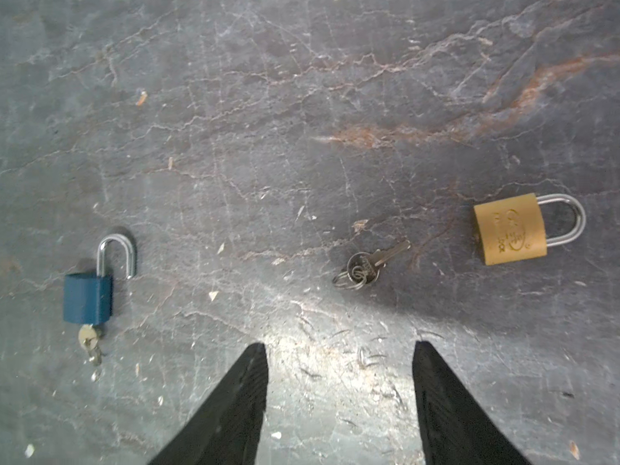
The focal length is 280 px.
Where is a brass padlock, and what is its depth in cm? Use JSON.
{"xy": [508, 219], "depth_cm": 11.6}
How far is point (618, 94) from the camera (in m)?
0.117
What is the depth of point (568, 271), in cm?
12.1
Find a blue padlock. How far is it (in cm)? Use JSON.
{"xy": [89, 287], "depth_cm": 15.9}
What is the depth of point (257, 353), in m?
0.087
